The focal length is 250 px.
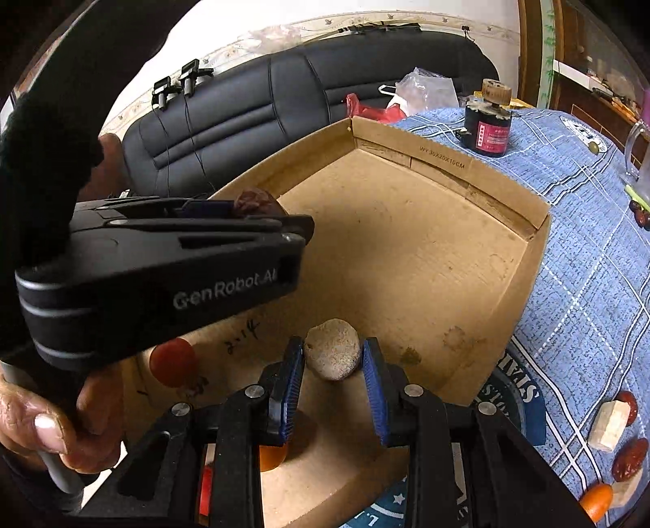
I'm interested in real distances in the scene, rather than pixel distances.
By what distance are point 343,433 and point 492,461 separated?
83 millimetres

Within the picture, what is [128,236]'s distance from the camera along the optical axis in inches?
1.58

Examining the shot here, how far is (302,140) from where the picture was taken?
7.78 inches

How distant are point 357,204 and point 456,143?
0.554ft

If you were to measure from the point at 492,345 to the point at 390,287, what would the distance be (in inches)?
2.76

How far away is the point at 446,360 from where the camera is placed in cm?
12.1

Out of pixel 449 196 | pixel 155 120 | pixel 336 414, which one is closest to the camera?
pixel 336 414

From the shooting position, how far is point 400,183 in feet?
0.649

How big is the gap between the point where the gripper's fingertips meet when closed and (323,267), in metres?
0.055

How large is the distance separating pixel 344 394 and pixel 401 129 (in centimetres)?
20.6

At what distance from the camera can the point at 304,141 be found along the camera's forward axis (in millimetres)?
199

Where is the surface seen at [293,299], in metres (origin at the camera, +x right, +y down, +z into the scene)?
(-0.023, 0.012, 0.153)

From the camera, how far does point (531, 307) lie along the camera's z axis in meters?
0.127

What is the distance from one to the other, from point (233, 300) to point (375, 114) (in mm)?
745

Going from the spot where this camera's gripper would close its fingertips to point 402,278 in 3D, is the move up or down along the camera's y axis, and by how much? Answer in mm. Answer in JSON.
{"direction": "up", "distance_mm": 37}

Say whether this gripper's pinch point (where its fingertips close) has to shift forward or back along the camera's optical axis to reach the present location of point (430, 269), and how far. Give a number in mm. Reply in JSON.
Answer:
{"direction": "forward", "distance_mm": 22}

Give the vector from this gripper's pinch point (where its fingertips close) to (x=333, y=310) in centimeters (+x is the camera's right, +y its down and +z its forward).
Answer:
(0.0, -1.8, 1.6)

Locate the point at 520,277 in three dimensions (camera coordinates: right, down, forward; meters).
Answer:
(0.118, -0.001, 0.124)

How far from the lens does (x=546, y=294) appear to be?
0.128 m

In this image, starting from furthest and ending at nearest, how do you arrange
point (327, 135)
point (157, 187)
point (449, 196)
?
point (157, 187) → point (327, 135) → point (449, 196)

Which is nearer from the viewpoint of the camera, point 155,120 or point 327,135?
point 327,135

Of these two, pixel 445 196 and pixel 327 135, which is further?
pixel 327 135

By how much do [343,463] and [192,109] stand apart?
115.2 centimetres

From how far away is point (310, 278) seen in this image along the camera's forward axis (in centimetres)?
16.0

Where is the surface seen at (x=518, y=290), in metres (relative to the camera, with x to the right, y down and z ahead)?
(0.106, 0.006, 0.114)

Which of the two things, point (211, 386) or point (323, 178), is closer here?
point (211, 386)

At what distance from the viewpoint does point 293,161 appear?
8.01 inches
